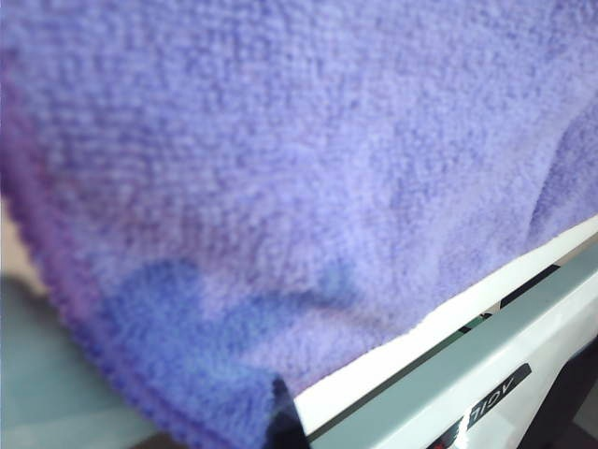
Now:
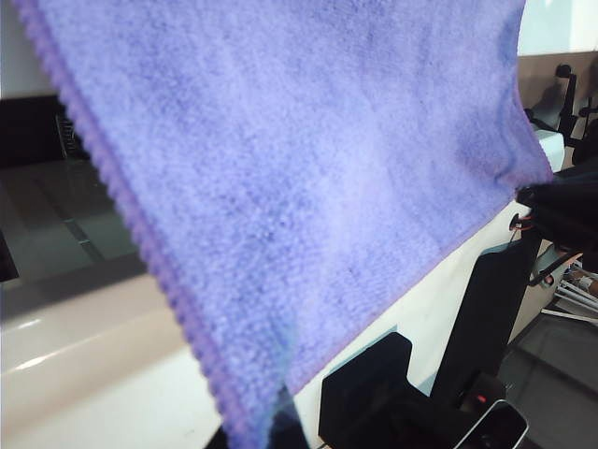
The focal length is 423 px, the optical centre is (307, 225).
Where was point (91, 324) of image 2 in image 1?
out of view
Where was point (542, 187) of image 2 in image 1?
out of view
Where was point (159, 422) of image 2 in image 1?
out of view
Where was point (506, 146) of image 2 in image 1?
out of view
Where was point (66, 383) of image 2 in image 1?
out of view
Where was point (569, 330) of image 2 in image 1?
out of view
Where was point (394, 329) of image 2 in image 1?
out of view
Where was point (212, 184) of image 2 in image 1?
out of view
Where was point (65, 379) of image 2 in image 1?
out of view
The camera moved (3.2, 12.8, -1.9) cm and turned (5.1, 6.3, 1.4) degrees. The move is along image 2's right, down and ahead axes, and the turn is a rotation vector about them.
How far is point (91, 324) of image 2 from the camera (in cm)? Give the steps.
Same point in image 1: out of view, so can't triangulate
Depth by eye: about 16.3 cm
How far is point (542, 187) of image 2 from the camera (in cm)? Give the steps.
Same point in image 1: out of view, so can't triangulate
Depth by eye: about 28.5 cm
